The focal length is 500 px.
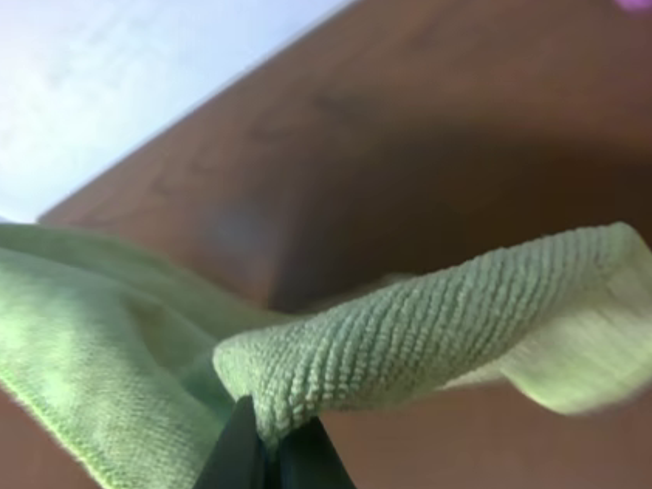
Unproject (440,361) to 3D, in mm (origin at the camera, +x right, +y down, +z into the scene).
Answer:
(22, 23, 100)

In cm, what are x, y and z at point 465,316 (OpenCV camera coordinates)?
(2.7, 1.4, 10.2)

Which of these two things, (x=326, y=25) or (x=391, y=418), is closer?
(x=391, y=418)

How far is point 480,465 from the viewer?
271 mm

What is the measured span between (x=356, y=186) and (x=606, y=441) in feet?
0.773

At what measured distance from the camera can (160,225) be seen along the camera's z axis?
1.999ft

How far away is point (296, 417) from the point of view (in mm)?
80

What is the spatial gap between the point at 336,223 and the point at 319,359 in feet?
1.039

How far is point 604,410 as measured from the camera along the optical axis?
24.6 centimetres

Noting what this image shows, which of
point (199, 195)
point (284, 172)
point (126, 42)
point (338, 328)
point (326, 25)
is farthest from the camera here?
point (126, 42)

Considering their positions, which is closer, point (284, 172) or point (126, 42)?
point (284, 172)

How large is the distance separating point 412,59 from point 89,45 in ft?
1.477

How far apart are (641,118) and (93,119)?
72.7 cm

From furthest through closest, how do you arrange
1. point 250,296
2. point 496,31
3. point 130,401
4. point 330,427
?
1. point 250,296
2. point 496,31
3. point 330,427
4. point 130,401

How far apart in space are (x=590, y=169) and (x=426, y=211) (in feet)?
0.324

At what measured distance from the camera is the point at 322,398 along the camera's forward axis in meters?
0.088

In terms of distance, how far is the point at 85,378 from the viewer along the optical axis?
135 millimetres

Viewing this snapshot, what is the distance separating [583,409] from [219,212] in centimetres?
37.8

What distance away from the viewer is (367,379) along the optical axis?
0.093m

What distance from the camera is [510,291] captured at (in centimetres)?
10.6

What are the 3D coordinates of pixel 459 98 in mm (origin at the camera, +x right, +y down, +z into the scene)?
(93, -104, 370)

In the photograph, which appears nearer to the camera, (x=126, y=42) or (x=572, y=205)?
(x=572, y=205)

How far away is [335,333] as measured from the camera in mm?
95
